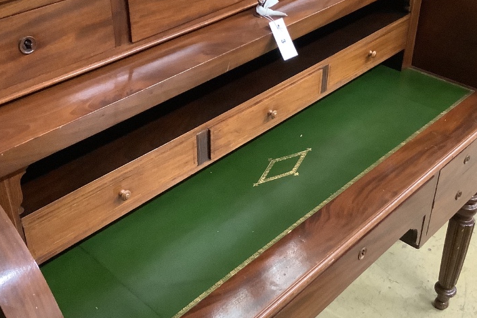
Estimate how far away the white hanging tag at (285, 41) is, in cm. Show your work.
Endpoints: (274, 19), (291, 58)
True span ≈ 8.2 cm
Apparent span = √((291 - 274)² + (58 - 19)²) = 43 px
Focal length ≈ 590 px
Depth = focal length × true span / apparent span = 590 × 8.2 / 43 = 112.5 cm
